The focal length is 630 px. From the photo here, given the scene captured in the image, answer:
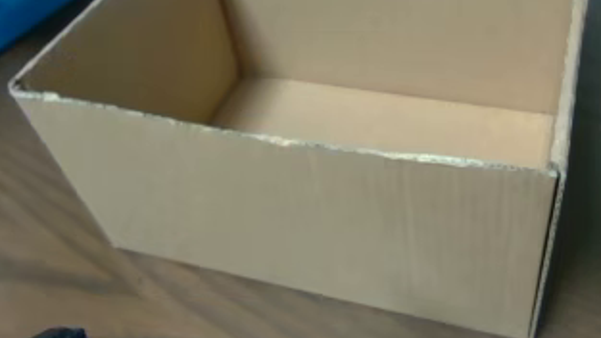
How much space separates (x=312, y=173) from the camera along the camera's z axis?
0.650ft

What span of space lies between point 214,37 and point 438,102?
12.5 cm

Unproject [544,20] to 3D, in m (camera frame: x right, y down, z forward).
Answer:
(0.110, -0.067, 0.268)

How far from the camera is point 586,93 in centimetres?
31.5

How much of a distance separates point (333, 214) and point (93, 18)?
12.9 cm

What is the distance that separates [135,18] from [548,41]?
0.613 feet

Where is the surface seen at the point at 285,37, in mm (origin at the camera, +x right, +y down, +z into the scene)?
(-7, -69, 328)

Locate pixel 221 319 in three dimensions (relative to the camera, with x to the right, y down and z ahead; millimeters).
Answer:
(-31, 61, 263)

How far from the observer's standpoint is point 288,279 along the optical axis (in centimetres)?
26.3

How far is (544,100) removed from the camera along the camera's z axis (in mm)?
301

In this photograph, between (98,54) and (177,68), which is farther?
(177,68)

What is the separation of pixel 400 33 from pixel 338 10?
0.03 meters

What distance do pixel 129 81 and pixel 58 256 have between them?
0.09m

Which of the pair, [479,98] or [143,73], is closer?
[143,73]

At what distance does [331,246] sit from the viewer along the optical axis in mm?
230

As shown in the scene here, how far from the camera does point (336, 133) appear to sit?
32.3 cm

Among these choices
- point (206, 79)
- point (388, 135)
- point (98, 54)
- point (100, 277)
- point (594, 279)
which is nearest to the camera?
point (594, 279)

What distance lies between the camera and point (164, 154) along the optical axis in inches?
8.73

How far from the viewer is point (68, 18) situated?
1.480 ft

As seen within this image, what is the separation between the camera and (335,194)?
20.4 centimetres

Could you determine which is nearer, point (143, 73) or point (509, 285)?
point (509, 285)

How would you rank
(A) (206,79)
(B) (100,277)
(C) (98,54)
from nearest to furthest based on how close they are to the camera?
(C) (98,54) < (B) (100,277) < (A) (206,79)

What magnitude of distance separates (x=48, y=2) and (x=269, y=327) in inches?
11.90
